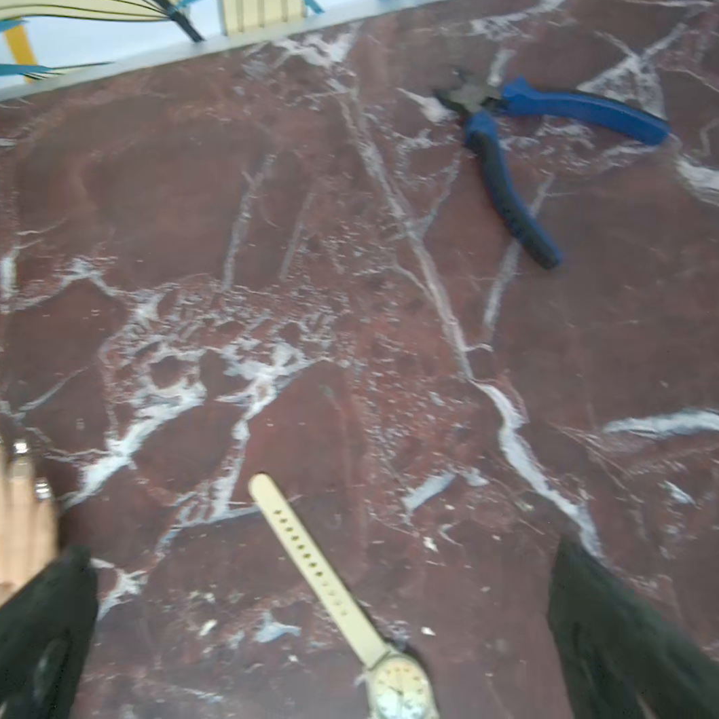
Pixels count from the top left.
Input: Tell me which way, left or right, the TCP should go for the watch.
Output: Right
Input: Sideways move to line up with the pliers, please. No need to be exact. Spell it out.
Output: Right eleven centimetres
Input: Need to know: does aligning with the beige strap require a leftward move of the jaws? Yes or no?
Output: Yes
Input: How far should I advance the hand so its fingertips are level with the pliers? No need to be exact. Spell it out.
Output: Twenty-nine centimetres
Input: Depth of the beige strap from the viewer? No need to be exact. Spell it out.
Output: Twenty-seven centimetres
Input: Please estimate how far the watch lies ahead of the gripper tips along its pointing axis. No need to be exact. Spell it out.
Output: Seven centimetres
